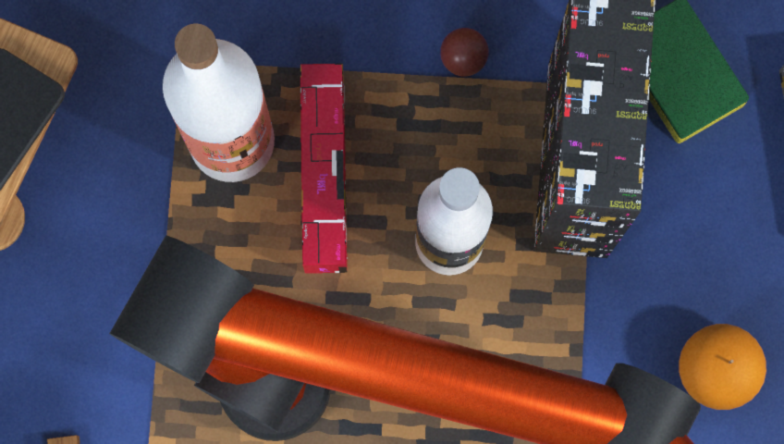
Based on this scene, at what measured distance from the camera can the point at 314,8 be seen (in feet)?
5.265

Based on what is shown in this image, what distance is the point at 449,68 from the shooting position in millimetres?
1566

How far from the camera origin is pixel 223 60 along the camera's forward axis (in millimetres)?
1336

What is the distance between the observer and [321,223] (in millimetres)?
1518

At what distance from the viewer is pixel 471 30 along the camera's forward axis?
5.131 ft

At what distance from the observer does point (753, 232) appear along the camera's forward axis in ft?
5.141

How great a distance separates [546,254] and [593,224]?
0.491 ft

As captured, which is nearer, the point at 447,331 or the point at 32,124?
the point at 32,124

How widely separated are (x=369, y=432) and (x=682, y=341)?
0.932 feet

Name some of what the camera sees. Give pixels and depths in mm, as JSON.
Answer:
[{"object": "box", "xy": [594, 127], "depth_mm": 1360}]

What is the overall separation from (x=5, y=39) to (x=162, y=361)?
382 millimetres

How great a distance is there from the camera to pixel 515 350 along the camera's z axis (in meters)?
1.545

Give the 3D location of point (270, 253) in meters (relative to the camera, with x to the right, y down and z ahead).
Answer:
(-0.107, 0.028, 1.561)

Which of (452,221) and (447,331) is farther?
(447,331)

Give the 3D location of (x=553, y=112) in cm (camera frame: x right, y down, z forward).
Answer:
(13.3, -9.1, 147.1)

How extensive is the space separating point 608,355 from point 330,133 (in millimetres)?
309

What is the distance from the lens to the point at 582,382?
1.342 metres

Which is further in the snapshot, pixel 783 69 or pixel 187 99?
pixel 783 69
